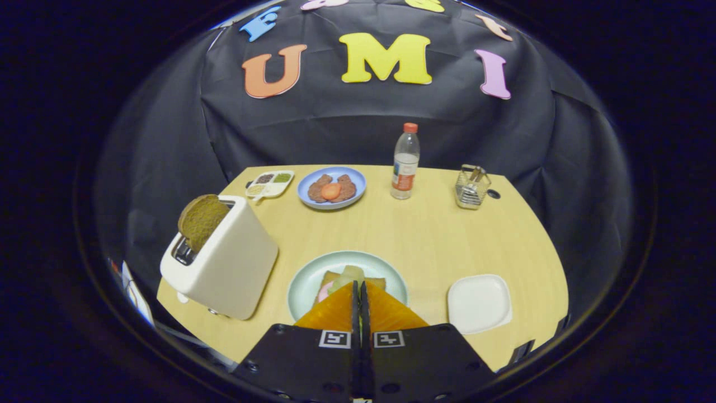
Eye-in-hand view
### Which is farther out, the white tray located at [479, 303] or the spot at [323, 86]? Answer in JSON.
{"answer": "spot at [323, 86]"}

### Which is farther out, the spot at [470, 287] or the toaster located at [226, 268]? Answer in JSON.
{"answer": "spot at [470, 287]"}

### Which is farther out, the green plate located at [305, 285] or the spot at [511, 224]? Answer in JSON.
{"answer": "spot at [511, 224]"}

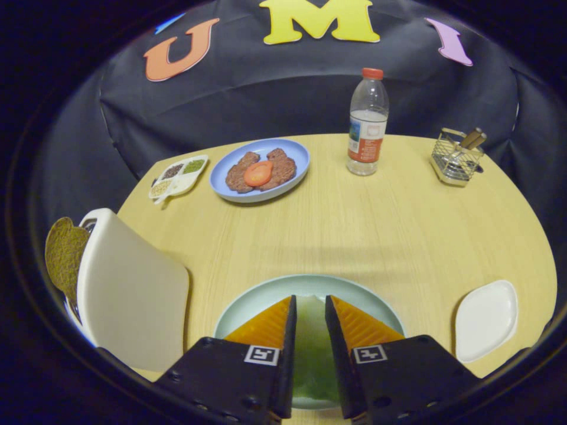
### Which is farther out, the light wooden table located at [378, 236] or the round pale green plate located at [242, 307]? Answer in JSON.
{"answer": "light wooden table"}

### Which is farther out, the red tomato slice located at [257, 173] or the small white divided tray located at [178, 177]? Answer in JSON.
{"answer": "small white divided tray"}

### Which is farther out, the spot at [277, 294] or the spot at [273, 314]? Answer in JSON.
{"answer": "spot at [277, 294]"}

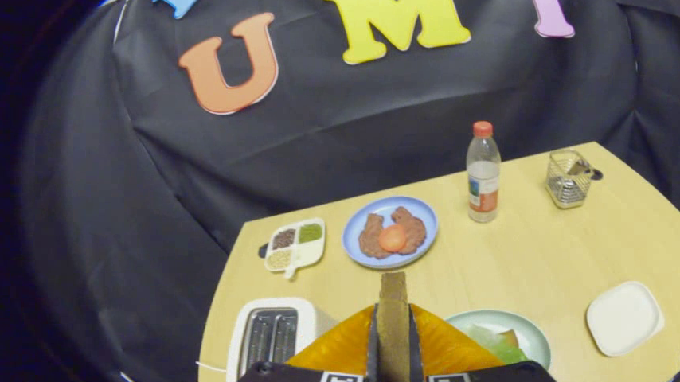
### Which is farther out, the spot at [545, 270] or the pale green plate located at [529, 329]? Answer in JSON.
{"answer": "spot at [545, 270]"}

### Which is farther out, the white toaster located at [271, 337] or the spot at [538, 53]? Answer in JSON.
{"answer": "spot at [538, 53]"}

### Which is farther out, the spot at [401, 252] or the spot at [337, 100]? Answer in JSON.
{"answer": "spot at [337, 100]"}

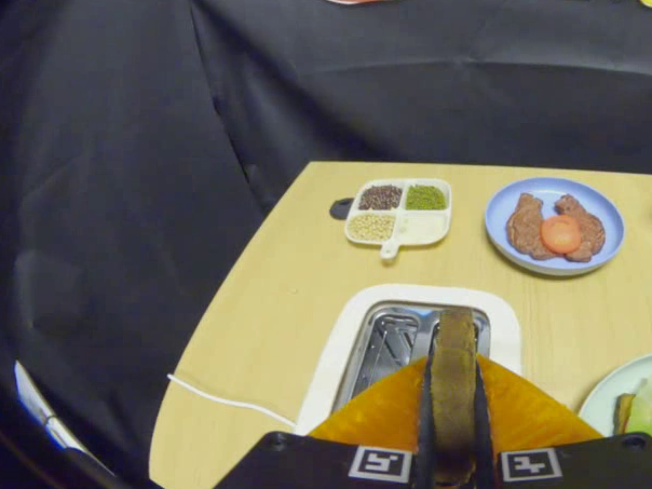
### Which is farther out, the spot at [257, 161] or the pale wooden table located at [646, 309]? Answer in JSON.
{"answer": "spot at [257, 161]"}

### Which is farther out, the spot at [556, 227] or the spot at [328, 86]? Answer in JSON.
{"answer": "spot at [328, 86]"}

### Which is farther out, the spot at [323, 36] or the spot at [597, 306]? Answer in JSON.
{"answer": "spot at [323, 36]"}

